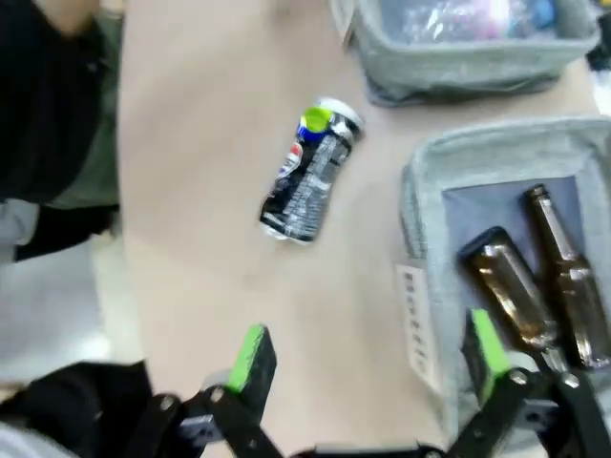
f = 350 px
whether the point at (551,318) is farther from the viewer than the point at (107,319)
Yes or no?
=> No
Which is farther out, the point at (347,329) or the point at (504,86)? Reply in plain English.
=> In this photo, of the point at (347,329) and the point at (504,86), the more distant one is the point at (347,329).
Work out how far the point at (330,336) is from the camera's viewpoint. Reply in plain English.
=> Looking through the camera, the point at (330,336) is about 13.6 inches away.
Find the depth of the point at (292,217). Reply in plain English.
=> The distance from the camera to the point at (292,217) is 11.7 inches.
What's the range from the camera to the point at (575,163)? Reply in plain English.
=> In this image, the depth of the point at (575,163) is roughly 10.6 inches.
